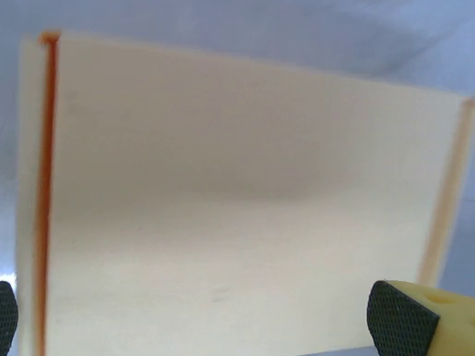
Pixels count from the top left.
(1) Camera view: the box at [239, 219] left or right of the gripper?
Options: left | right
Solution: right
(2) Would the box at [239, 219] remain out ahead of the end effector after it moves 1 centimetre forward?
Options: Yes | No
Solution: Yes
